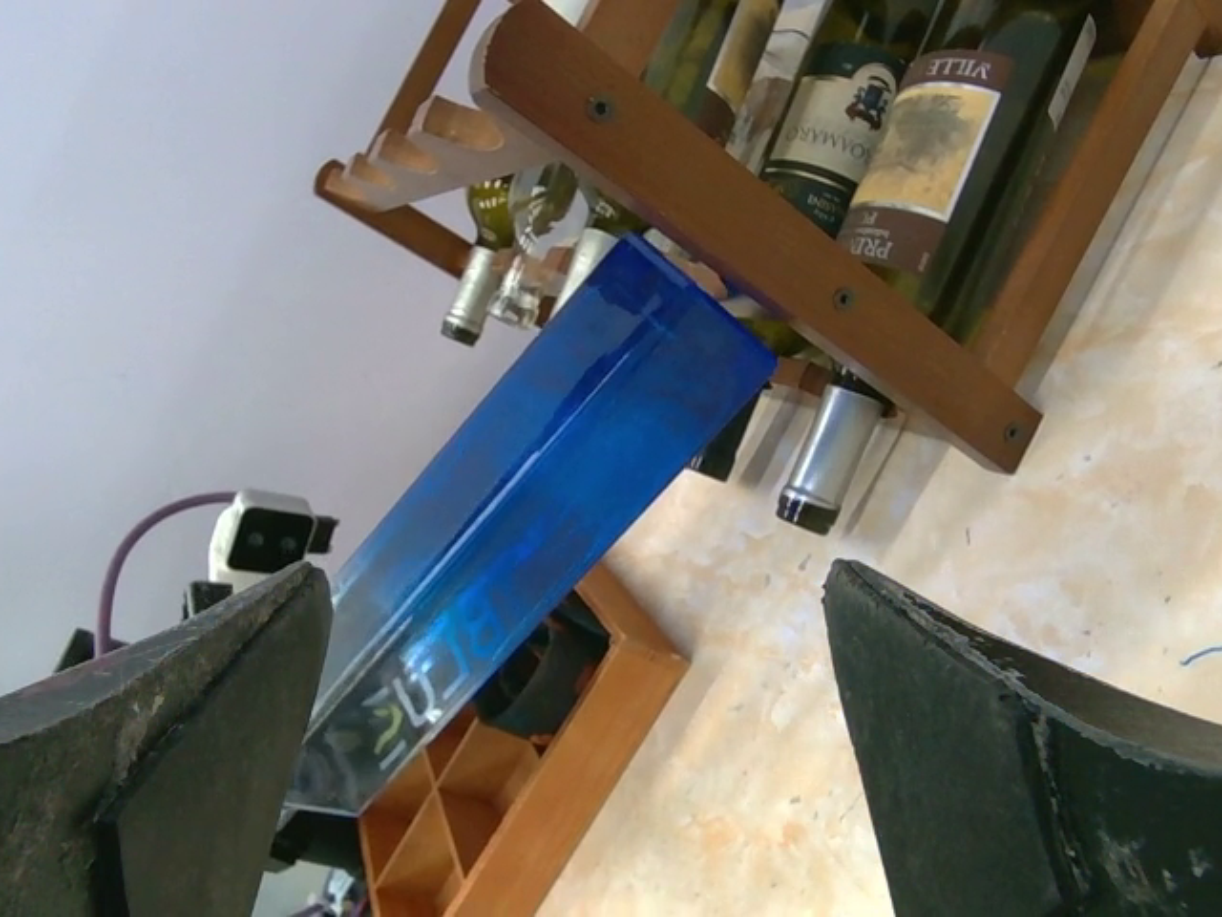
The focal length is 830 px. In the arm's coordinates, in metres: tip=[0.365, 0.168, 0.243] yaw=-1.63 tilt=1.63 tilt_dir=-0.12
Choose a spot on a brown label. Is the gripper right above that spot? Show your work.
Brown label: at (946, 106)
Going straight down, the gripper lands at: (1145, 867)
Error right in the picture ≈ 0.084 m (measured parallel to the ground, though from here the point appears left of the landing spot)
Error up in the picture ≈ 0.274 m
Picture right, in the arm's axes = (cos(yaw), sin(yaw)) = (cos(-1.63), sin(-1.63)) = (-0.059, -0.998)
Picture up, in the arm's axes = (-sin(yaw), cos(yaw)) = (0.998, -0.059)
Move = error right × picture right + error up × picture up = 0.084 × (-0.059, -0.998) + 0.274 × (0.998, -0.059) = (0.268, -0.100) m
Goal = tip + move = (0.365, 0.168) + (0.268, -0.100) = (0.633, 0.068) m
Length of the move = √(0.268² + (-0.100)²) = 0.286 m
Lined up (within 0.02 m)? 0.286 ≥ 0.02, so no
